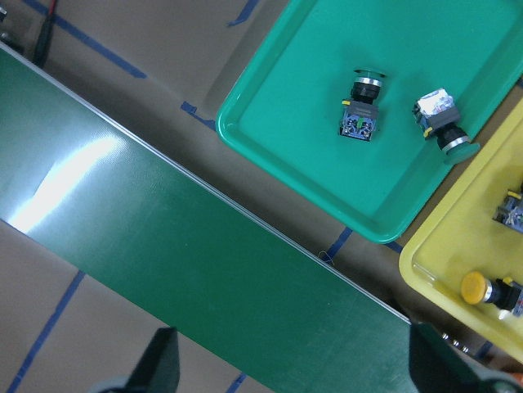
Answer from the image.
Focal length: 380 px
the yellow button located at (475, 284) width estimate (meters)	0.034
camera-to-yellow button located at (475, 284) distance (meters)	0.450
